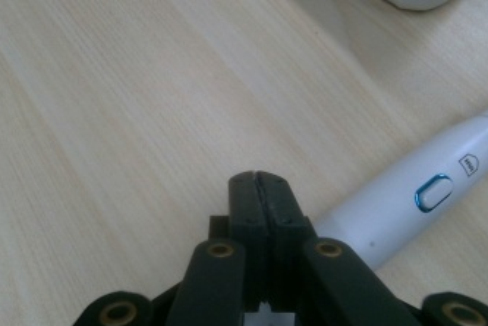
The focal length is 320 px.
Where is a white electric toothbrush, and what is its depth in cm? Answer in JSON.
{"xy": [428, 201], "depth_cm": 10.4}
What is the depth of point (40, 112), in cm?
13.9
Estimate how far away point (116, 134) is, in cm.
13.6
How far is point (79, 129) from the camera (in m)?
0.14
